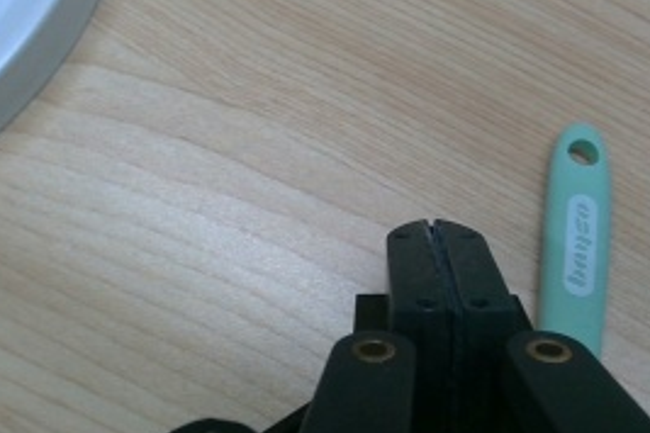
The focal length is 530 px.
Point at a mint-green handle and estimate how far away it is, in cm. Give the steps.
Position in the image: (580, 242)
Opposite edges: (540, 236), (608, 240)
Apparent span = √((608 - 540)² + (240 - 236)²) = 68 px
Real span ≈ 1.5 cm
Depth = focal length × real span / apparent span = 530 × 1.5 / 68 = 11.7 cm
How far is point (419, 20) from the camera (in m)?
0.15
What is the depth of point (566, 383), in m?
0.06
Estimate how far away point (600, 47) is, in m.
0.15
